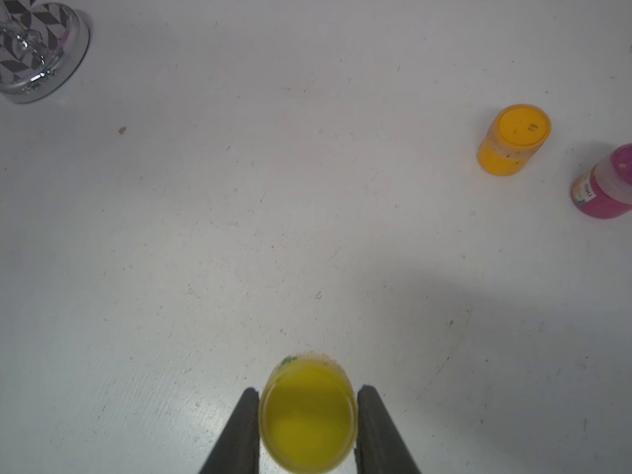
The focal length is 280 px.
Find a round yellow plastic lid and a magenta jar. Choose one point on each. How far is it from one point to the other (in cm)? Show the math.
Round yellow plastic lid: at (523, 122), depth: about 19.4 cm
Magenta jar: at (597, 189), depth: about 18.3 cm
Offset in the image plane: about 6.1 cm
Depth offset = 19.4 - 18.3 = 1.1 cm
Distance = sqrt(offset in the image plane^2 + depth offset^2) = sqrt(6.1^2 + 1.1^2) = 6.2 cm
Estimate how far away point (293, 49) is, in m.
0.31
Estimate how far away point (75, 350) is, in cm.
25.0
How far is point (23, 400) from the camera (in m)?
0.25
